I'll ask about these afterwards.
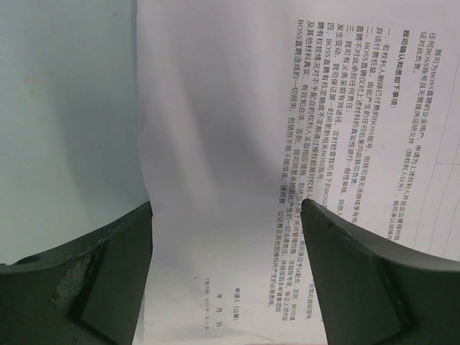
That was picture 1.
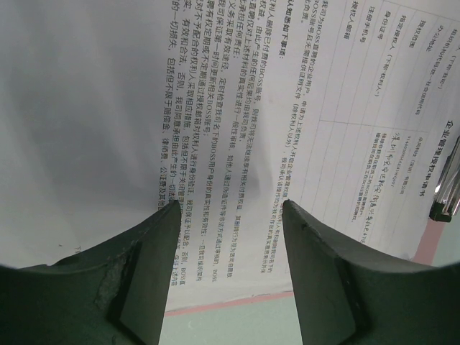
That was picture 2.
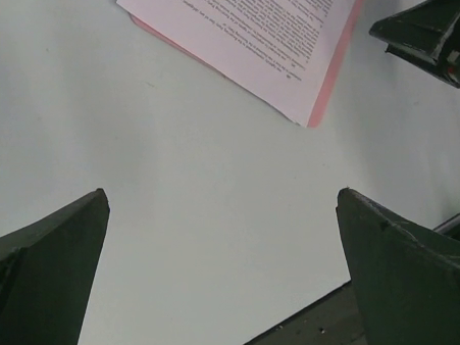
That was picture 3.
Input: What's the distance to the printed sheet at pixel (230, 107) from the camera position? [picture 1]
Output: 13.5 cm
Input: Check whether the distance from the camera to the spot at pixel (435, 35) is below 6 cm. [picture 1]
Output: No
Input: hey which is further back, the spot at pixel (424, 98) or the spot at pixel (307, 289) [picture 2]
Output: The spot at pixel (424, 98)
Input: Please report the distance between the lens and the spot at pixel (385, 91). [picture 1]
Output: 13.8 cm
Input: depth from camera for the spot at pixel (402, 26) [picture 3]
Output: 38.1 cm
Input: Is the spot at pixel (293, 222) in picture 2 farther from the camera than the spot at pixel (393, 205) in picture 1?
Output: No
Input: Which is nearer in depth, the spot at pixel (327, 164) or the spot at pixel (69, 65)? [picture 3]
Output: The spot at pixel (69, 65)
